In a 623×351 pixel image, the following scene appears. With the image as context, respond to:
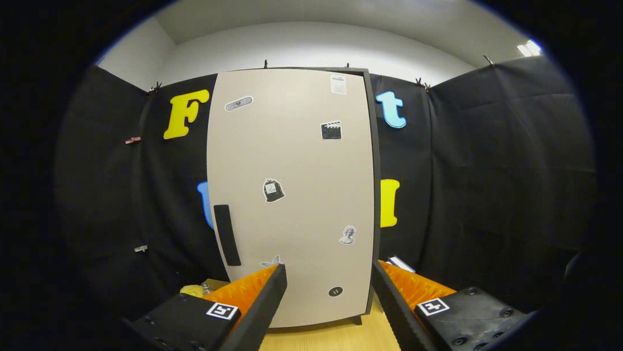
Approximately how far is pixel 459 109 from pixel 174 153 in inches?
57.99

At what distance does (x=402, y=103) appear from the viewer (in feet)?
2.876

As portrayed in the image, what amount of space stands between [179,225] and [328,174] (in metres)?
0.859

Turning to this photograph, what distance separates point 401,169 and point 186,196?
1.086m

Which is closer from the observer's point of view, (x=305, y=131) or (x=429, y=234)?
(x=305, y=131)

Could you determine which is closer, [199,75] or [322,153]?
[322,153]

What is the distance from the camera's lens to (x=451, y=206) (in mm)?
763

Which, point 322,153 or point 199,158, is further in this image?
point 199,158

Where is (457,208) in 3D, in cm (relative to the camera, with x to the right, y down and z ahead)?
(73.4, 17.9, 72.5)

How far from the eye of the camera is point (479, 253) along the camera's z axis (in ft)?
1.769

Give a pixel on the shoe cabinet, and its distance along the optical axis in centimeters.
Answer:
[294, 196], 29.4 centimeters

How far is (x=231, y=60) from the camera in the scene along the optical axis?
82.1cm

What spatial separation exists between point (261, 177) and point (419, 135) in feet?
3.038

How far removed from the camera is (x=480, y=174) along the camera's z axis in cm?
59.8

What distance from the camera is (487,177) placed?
559 mm

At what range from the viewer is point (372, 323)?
0.433 m

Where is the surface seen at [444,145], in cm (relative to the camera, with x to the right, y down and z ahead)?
(70.3, -20.0, 80.7)

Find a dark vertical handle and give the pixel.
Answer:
(226, 235)

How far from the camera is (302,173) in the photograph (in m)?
0.298
